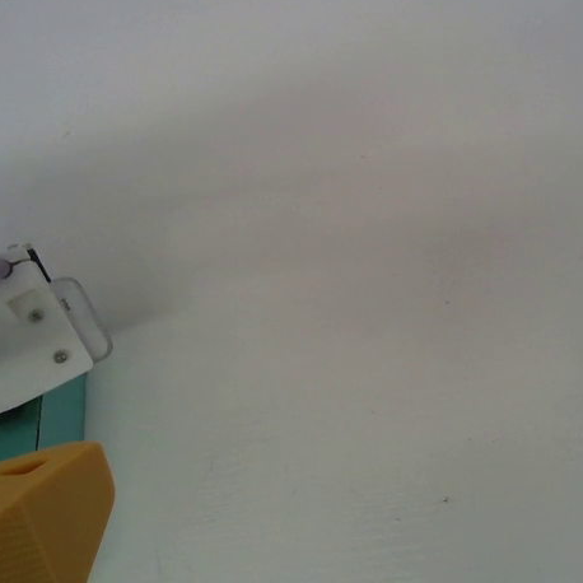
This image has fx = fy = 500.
Quick one: depth of the teal box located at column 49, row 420 in centimetres? No need to be exact. 23cm
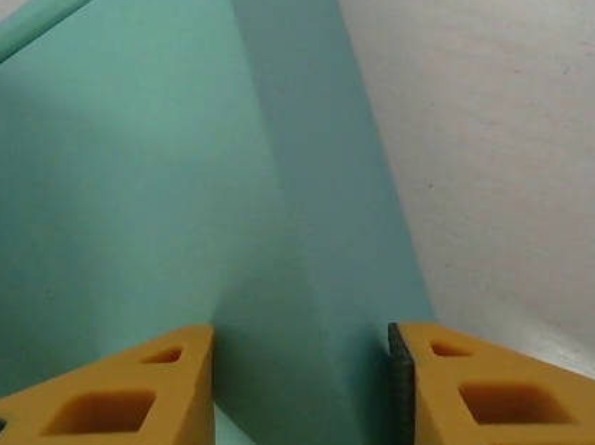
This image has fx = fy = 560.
Quick one: depth of the teal box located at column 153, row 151 in centimetres? No need to be exact. 9cm
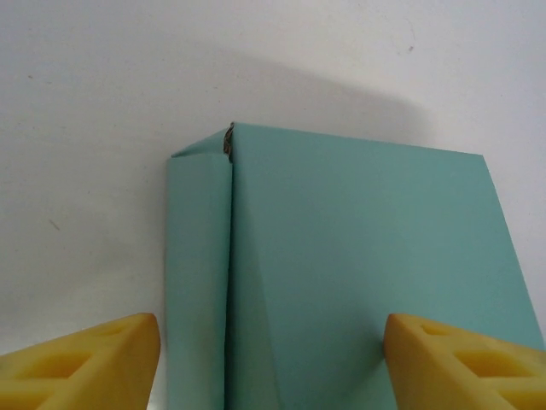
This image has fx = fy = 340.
Quick one: depth of the teal box located at column 353, row 232 in centimetres? No need to be exact. 10cm
